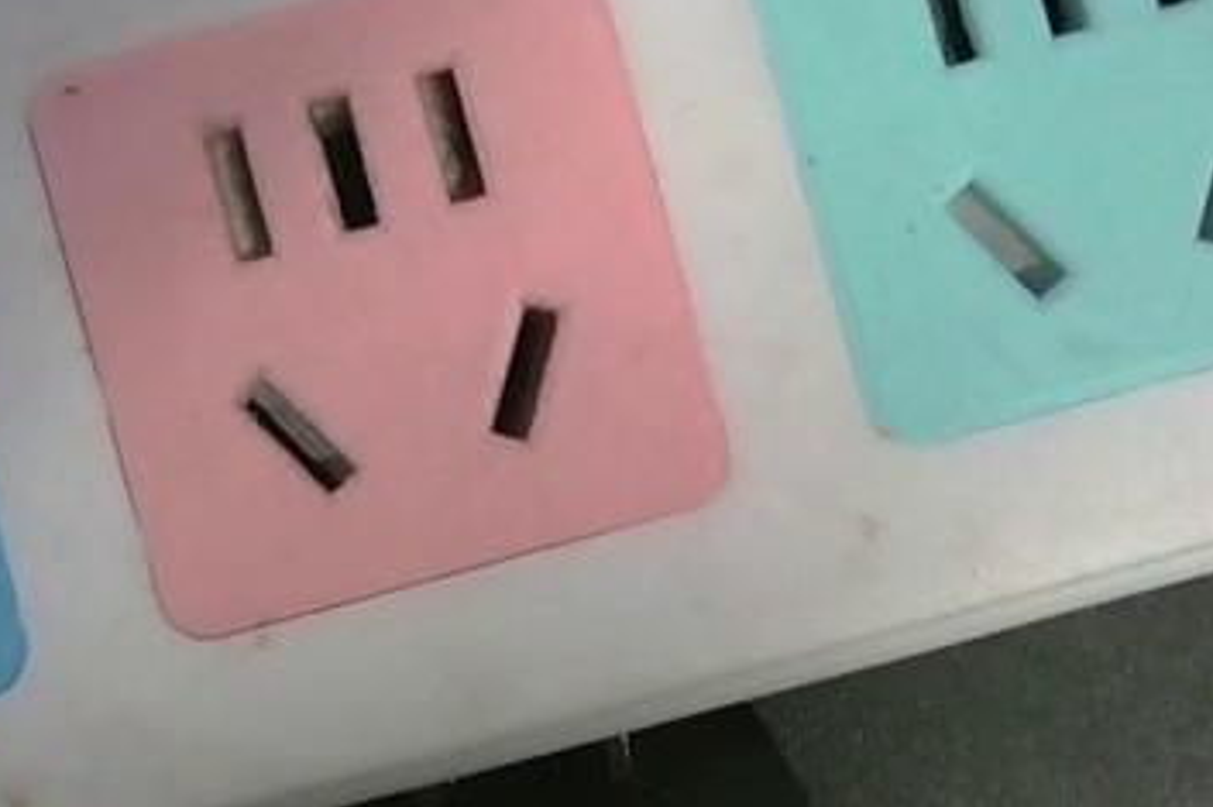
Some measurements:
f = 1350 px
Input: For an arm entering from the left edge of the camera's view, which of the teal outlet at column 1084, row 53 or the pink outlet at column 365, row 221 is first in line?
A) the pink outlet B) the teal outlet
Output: A)
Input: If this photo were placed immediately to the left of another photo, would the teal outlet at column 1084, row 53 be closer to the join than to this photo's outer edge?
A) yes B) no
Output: A)
